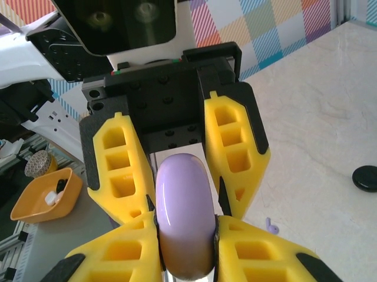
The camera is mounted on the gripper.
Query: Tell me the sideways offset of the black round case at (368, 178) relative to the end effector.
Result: Right: 308 millimeters
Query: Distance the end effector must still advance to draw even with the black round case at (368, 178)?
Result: Roughly 256 millimeters
